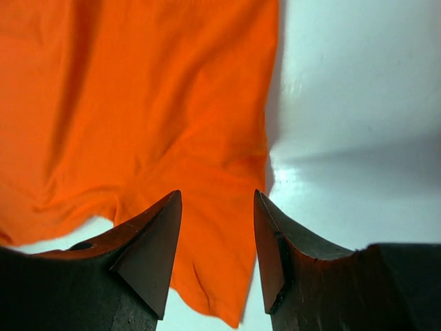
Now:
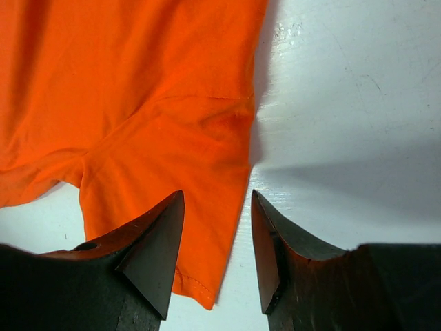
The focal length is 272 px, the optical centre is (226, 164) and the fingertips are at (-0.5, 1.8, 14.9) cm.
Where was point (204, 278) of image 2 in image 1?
[229, 299]
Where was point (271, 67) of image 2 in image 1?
[279, 117]
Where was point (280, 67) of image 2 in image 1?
[287, 117]
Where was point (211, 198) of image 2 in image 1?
[233, 227]
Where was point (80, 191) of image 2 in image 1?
[115, 224]
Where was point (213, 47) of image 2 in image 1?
[231, 103]
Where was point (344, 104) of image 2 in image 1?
[344, 145]
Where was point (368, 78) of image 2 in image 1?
[362, 122]
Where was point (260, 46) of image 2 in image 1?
[269, 100]
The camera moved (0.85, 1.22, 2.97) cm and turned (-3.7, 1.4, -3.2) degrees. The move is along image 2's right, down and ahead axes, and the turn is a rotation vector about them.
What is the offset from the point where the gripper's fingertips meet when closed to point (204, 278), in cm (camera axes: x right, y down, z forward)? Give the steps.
In image 1: (229, 299)
Lens distortion: small
Without the rotation = (229, 299) rotated by (3.7, -1.4, 3.2) degrees = (216, 278)
Disparity in x = 216 − 204 = 12 px
Pixels from centre = 216 − 226 = -10 px
Depth = (focal length × move right − pixels from centre × move ahead) / disparity = (272 × 0.85 − (-10) × 2.97) / 12 = (231.2 − (-29.7)) / 12 = 260.9 / 12 = 21.7 cm
Right of the camera ≈ -1.8 cm
Down from the camera ≈ 9.3 cm
Offset = (right, down, depth) − fingertips = (-1.8, 9.3, 21.7) − (-0.5, 1.8, 14.9) = (-1.3, 7.5, 6.8) cm
Between the fingers? no
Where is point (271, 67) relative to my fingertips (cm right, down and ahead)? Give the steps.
In image 1: (279, 117)
Lens distortion: small
Without the rotation = (279, 117) rotated by (3.7, -1.4, 3.2) degrees = (276, 102)
Disparity in y = 102 − 67 = 35 px
Pixels from centre = 102 − 164 = -62 px
Depth = (focal length × move down − pixels from centre × move ahead) / disparity = (272 × 1.22 − (-62) × 2.97) / 35 = (331.84 − (-184.14)) / 35 = 515.98 / 35 = 14.7 cm
Right of the camera = (x − centre x) × depth / focal length = (271 − 226) × 14.7 / 272 = 2.4 cm
Down from the camera = (y − centre y) × depth / focal length = (67 − 164) × 14.7 / 272 = -5.2 cm
Offset = (right, down, depth) − fingertips = (2.4, -5.2, 14.7) − (-0.5, 1.8, 14.9) = (2.9, -7.0, -0.2) cm
Between the fingers? no
